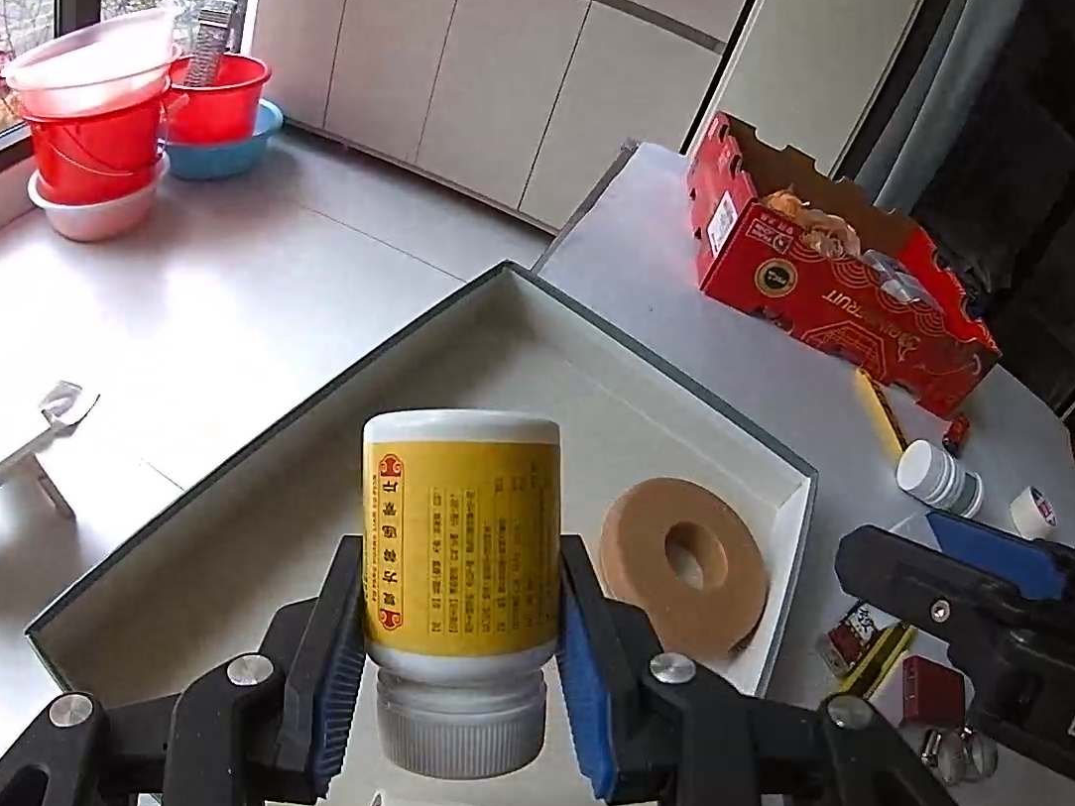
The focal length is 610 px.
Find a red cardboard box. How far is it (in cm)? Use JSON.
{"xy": [752, 263], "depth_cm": 40.9}
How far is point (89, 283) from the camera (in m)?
1.026
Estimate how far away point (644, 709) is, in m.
0.074
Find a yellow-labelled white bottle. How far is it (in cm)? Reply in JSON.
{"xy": [460, 487], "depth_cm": 9.2}
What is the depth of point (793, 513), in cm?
27.4
